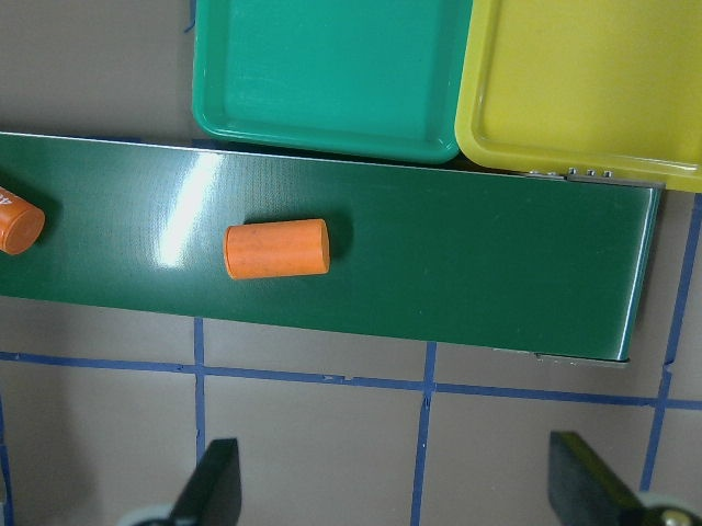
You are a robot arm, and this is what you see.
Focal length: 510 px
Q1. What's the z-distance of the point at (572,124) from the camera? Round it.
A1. 47 centimeters

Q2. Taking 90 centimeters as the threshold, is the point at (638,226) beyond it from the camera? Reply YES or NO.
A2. NO

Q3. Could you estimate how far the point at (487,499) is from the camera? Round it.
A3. 56 centimeters

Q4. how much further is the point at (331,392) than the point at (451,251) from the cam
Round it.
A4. 11 centimeters

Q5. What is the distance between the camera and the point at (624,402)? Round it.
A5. 52 centimeters

